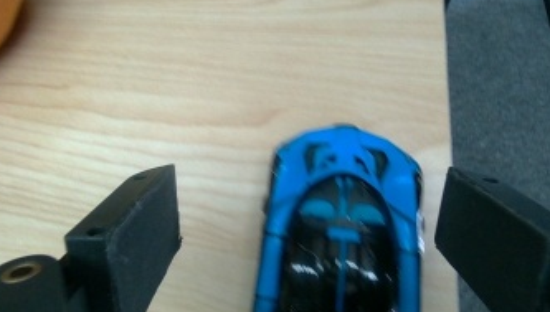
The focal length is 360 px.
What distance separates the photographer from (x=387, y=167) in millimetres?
157

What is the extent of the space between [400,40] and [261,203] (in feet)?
0.446

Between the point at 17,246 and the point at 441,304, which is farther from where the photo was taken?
the point at 17,246

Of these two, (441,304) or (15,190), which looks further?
(15,190)

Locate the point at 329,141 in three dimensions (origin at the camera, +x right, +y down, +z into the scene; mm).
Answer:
(25, -7, 169)

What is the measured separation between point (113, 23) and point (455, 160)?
2.657 ft

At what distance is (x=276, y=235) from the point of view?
0.141m

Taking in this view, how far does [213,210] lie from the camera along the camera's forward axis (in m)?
0.178

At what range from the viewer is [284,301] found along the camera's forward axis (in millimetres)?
128

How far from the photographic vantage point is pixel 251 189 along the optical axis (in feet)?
0.598

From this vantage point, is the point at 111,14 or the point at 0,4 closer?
the point at 0,4

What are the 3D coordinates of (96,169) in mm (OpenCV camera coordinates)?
(-97, 7, 193)

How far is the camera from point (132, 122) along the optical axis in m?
0.207

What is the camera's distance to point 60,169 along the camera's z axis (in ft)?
0.638

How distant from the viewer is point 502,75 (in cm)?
95.7

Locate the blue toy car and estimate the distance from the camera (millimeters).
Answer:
(344,246), 134 millimeters

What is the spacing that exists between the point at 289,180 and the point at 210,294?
63 mm

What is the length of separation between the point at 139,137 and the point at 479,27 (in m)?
1.130
